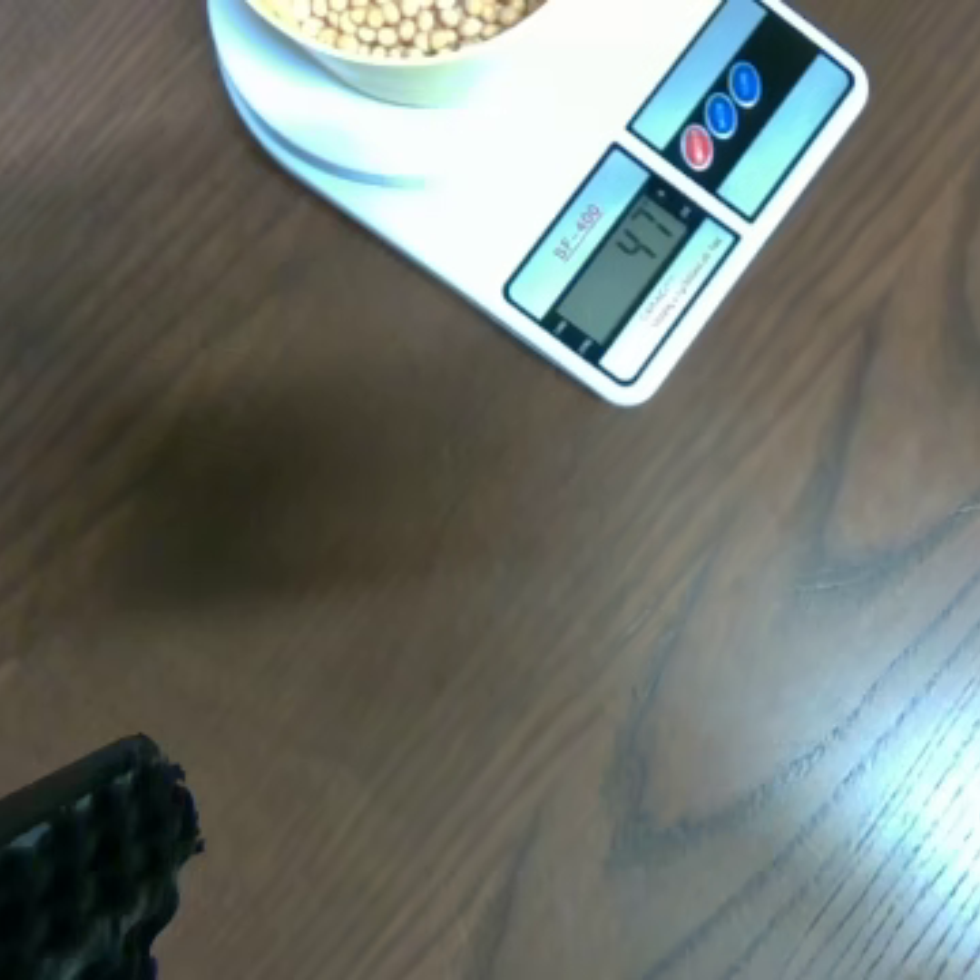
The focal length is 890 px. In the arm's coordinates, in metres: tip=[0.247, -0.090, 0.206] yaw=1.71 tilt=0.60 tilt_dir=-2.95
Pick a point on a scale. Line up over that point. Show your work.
Scale: at (583, 194)
Where the gripper would land: (622, 673)
Offset right in the image ≈ -0.014 m
Offset up in the image ≈ 0.164 m
Image right, in the arm's axes = (cos(yaw), sin(yaw)) = (cos(1.71), sin(1.71)) = (-0.139, 0.990)
Image up, in the arm's axes = (-sin(yaw), cos(yaw)) = (-0.990, -0.139)
Move = offset right × image right + offset up × image up = -0.014 × (-0.139, 0.990) + 0.164 × (-0.990, -0.139) = (-0.160, -0.037) m
Goal = tip + move = (0.247, -0.090) + (-0.160, -0.037) = (0.087, -0.127) m
Length of the move = √((-0.160)² + (-0.037)²) = 0.164 m
Lined up before moving (within 0.02 m)? 0.164 ≥ 0.02, so no
